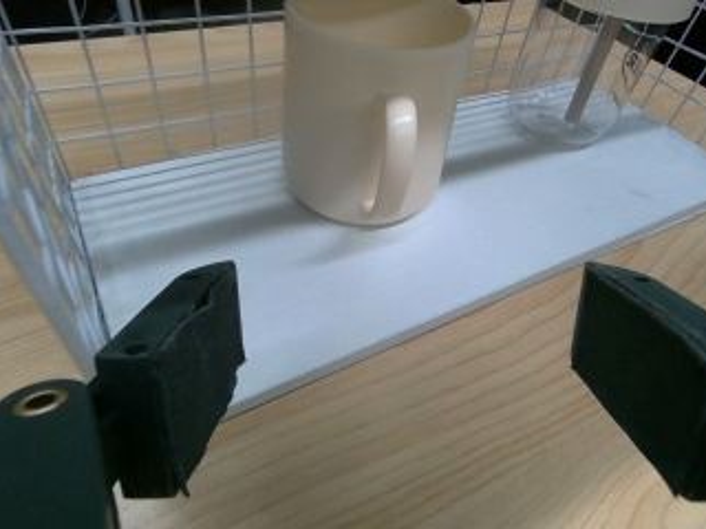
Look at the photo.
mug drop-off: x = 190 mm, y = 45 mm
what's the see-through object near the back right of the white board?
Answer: a clear glass vessel
Tell me the distance from the camera to the point at (294,428). Reply in plain English.
Answer: Relative to the camera, the point at (294,428) sits at a depth of 7.3 in.
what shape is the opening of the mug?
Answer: round
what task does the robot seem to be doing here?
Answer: The open gripper seems to be reaching toward the mug to pick it up or having just set it down.
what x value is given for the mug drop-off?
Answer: 190 mm
